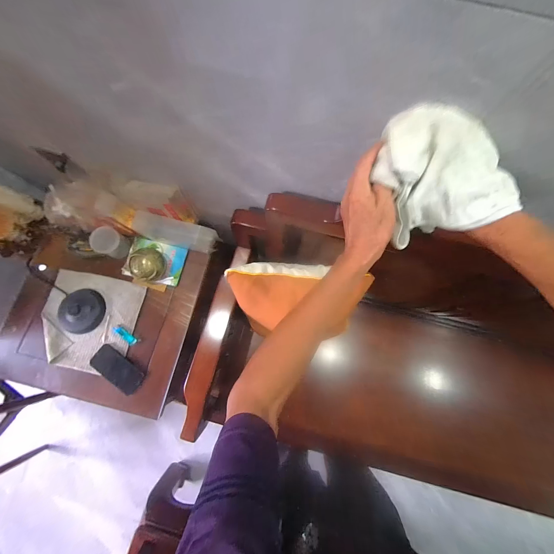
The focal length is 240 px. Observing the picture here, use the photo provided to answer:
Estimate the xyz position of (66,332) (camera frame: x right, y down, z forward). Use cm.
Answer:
(-63.2, 16.7, 71.3)

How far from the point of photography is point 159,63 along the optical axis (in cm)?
32.3

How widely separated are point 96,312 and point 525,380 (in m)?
1.622

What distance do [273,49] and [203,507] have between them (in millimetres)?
517

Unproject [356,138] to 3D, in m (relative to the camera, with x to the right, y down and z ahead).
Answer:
(0.121, -0.211, 0.361)

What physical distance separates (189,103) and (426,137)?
0.346 m

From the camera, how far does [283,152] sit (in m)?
0.443

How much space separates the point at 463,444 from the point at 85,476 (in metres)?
1.913

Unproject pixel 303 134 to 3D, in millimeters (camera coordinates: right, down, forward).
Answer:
(46, -242, 402)

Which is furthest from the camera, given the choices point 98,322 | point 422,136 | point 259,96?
point 98,322

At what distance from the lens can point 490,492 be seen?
1.077 metres

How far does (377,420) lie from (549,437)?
749 mm

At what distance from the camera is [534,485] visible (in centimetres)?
97.4

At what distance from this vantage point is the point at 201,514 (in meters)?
0.199

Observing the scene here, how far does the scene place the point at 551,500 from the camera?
929mm

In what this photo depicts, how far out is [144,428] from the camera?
127.4 cm

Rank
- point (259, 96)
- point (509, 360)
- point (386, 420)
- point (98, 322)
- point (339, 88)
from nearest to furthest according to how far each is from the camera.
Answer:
point (339, 88), point (259, 96), point (98, 322), point (509, 360), point (386, 420)

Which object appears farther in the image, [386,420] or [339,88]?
[386,420]

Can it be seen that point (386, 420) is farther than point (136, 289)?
Yes

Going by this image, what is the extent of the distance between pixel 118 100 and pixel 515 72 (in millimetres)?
493

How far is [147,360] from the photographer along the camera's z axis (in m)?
0.715

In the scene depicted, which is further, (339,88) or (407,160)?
(339,88)

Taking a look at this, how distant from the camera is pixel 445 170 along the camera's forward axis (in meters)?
0.293
